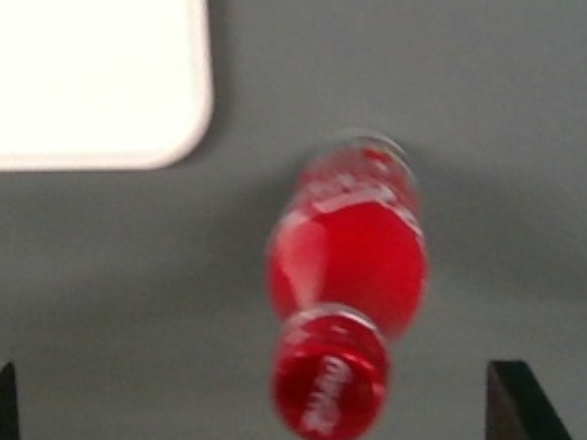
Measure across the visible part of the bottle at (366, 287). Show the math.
Actual size ≈ 4.5 cm
Opposite edges: (272, 293), (423, 285)
Apparent size = √((423 − 272)² + (293 − 285)²) = 151 px
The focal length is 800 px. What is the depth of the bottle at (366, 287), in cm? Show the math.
Distance = focal length × actual size ÷ apparent size = 800 × 4.5 ÷ 151 = 23.8 cm
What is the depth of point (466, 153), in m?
0.355
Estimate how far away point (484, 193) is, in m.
0.357
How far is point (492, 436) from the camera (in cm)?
13.3
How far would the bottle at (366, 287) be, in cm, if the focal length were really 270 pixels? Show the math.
Distance = focal length × actual size ÷ apparent size = 270 × 4.5 ÷ 151 = 8.0 cm
